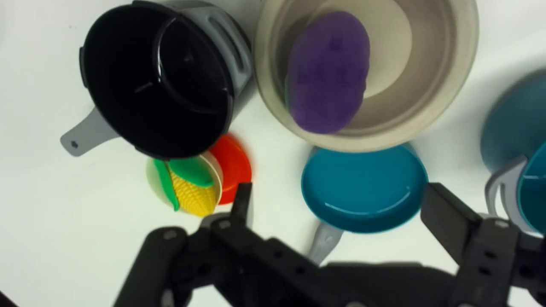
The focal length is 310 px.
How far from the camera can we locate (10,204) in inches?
17.51

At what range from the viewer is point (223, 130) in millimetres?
220

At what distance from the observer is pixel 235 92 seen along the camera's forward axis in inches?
8.28

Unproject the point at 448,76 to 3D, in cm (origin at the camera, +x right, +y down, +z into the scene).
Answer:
(12.4, -5.6, 22.4)

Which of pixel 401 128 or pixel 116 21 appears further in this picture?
pixel 401 128

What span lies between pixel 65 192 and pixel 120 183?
0.296ft

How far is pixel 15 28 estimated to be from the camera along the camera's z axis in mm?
307

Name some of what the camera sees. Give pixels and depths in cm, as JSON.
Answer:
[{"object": "cream bowl", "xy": [431, 81], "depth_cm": 23.5}, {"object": "black pot", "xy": [124, 85], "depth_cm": 26.0}, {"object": "blue pan", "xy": [364, 187], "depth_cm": 32.0}]

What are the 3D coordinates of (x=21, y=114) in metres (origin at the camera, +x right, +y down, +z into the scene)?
(-0.292, -0.046, 0.360)

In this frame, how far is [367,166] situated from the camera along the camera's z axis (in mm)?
308

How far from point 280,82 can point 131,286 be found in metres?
0.201

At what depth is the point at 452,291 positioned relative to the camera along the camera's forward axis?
75 millimetres

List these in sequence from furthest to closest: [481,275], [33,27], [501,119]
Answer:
[33,27] > [501,119] > [481,275]

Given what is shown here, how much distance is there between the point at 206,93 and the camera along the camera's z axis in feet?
0.986

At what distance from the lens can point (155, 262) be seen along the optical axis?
95 mm

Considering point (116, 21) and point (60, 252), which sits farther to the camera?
point (60, 252)

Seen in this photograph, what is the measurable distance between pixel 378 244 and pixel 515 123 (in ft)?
0.631

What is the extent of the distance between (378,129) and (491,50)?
0.338ft
